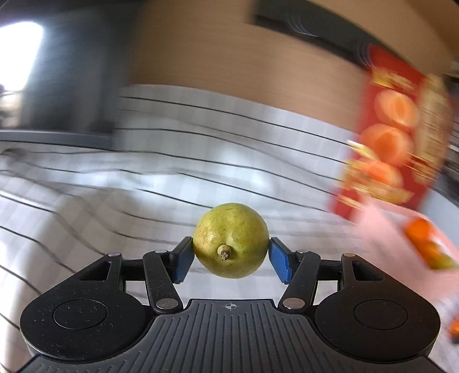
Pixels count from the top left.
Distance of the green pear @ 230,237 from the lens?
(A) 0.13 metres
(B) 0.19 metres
A

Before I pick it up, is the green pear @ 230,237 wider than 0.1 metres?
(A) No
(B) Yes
A

